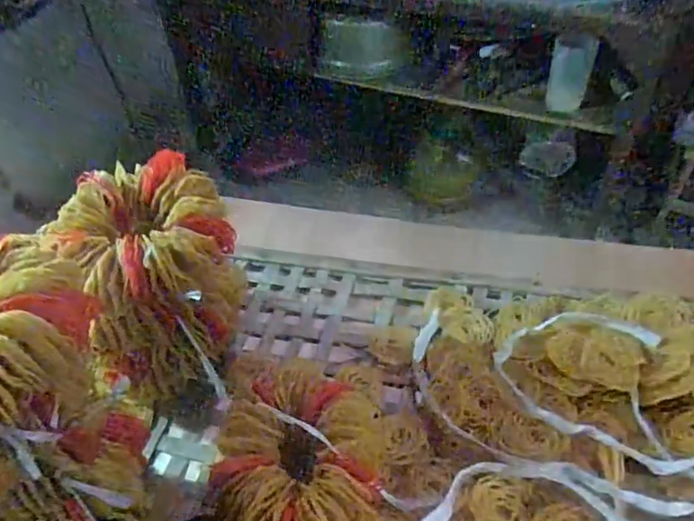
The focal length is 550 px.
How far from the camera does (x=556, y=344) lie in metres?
0.62

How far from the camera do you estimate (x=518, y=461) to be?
54.3 centimetres

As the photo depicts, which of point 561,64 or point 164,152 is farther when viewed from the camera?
point 561,64

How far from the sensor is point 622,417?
57.9cm

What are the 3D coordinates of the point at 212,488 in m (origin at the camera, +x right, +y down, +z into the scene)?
(-0.126, 0.214, 0.510)

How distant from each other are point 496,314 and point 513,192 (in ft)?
3.24

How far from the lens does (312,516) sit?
0.49 m

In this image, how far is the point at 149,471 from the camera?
23.55 inches

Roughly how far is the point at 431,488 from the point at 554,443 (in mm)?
130

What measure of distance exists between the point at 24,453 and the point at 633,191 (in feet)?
5.08

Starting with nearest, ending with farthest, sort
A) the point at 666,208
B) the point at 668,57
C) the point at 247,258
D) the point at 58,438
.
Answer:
the point at 58,438 → the point at 247,258 → the point at 668,57 → the point at 666,208

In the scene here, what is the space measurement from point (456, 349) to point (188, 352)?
0.31 m

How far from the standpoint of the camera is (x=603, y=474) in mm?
519

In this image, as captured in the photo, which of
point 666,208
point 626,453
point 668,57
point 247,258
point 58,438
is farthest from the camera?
point 666,208

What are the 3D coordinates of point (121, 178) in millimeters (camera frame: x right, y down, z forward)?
(-231, -84, 550)

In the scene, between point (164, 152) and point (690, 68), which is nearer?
point (164, 152)

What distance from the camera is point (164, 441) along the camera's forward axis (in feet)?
2.07

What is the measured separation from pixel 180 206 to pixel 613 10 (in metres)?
1.23

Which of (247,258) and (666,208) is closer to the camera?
(247,258)

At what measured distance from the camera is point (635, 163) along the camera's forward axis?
148.9 cm

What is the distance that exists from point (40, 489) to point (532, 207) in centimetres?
144.6

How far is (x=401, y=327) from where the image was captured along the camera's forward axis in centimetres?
70.5

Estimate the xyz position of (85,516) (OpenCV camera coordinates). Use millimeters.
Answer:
(-225, 219, 461)
